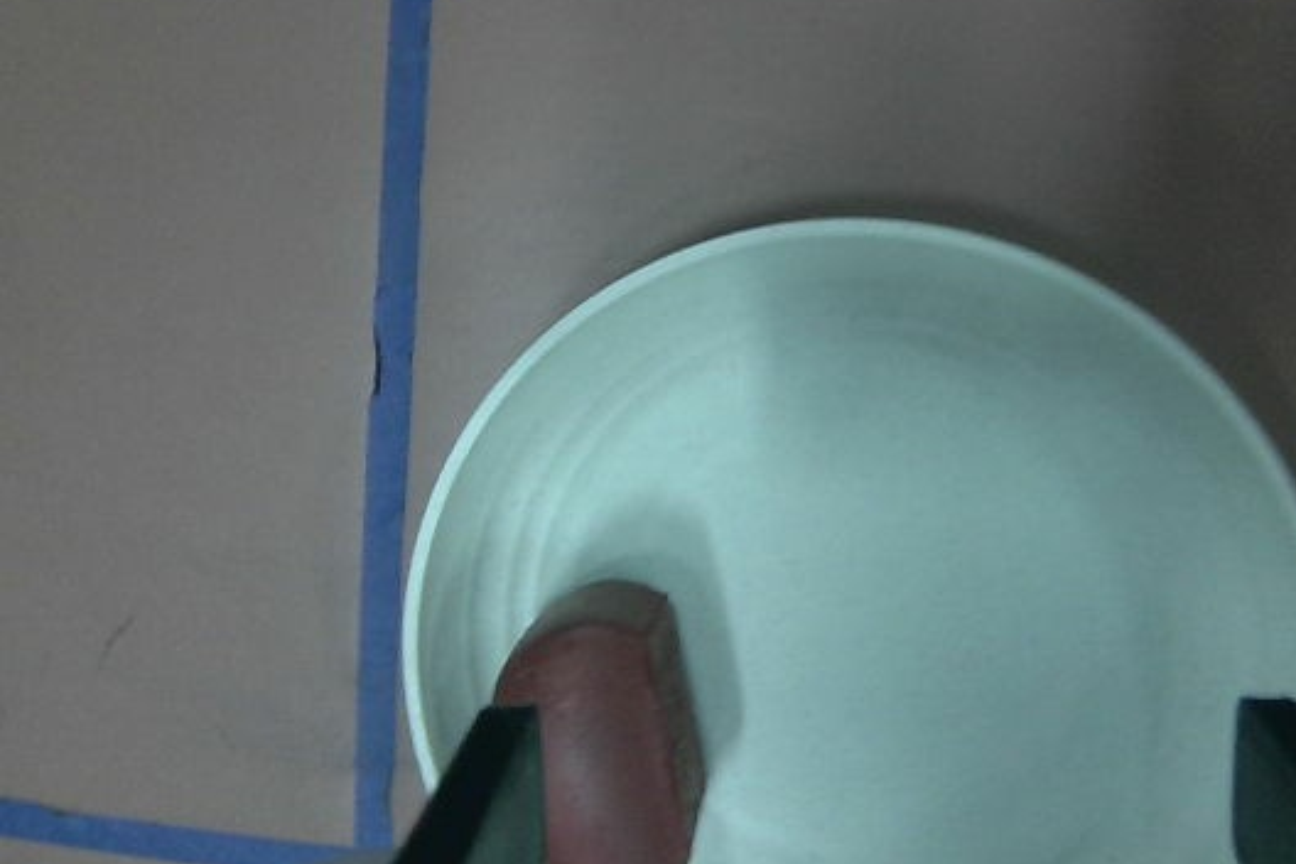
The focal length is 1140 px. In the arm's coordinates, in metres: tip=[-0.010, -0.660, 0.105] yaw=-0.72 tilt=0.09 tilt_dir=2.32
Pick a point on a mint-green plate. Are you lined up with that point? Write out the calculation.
Mint-green plate: pixel (978, 548)
Spot straight below the gripper: (887, 527)
Offset right in the image ≈ 0.021 m
Offset up in the image ≈ -0.004 m
Image right, in the arm's axes = (cos(yaw), sin(yaw)) = (cos(-0.72), sin(-0.72)) = (0.752, -0.659)
Image up, in the arm's axes = (-sin(yaw), cos(yaw)) = (0.659, 0.752)
Move = offset right × image right + offset up × image up = 0.021 × (0.752, -0.659) + (-0.004) × (0.659, 0.752) = (0.013, -0.017) m
Goal = tip + move = (-0.010, -0.660) + (0.013, -0.017) = (0.003, -0.677) m
Length of the move = √(0.013² + (-0.017)²) = 0.021 m
Lined up (within 0.02 m)? 0.021 ≥ 0.02, so no
